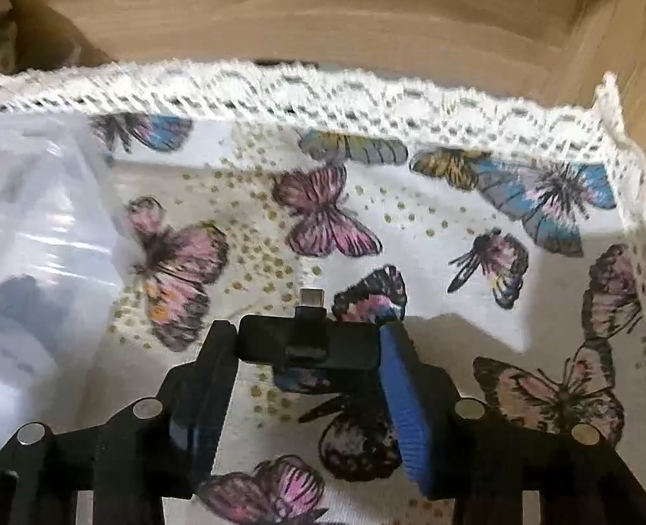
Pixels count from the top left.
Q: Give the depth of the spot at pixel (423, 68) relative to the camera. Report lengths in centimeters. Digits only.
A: 25.7
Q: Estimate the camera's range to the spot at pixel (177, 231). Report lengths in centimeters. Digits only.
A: 16.4
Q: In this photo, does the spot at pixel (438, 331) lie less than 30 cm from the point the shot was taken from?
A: yes
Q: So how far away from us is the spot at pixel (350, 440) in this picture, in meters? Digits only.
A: 0.126
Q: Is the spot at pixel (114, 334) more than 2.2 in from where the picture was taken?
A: yes
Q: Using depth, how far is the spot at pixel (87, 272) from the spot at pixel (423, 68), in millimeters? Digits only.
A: 249
